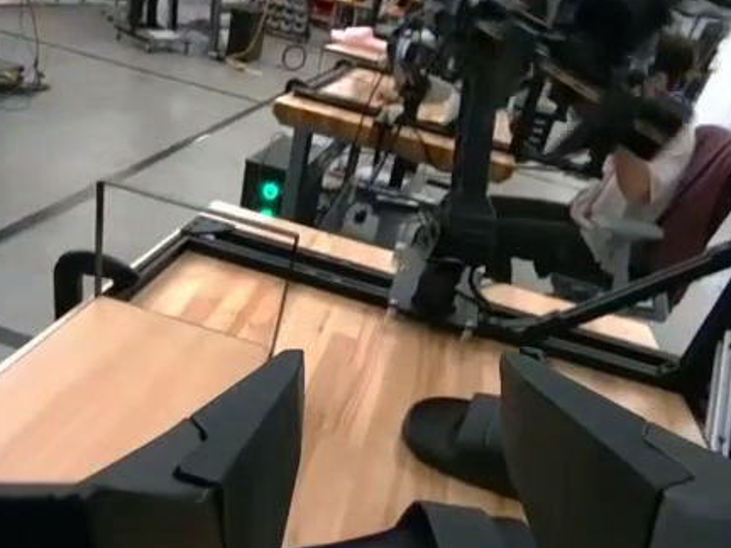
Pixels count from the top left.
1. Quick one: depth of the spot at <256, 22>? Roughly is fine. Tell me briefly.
Seen from the camera, the spot at <256, 22> lies at a depth of 5270 millimeters.
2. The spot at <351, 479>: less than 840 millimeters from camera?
yep
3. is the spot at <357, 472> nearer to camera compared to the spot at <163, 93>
yep
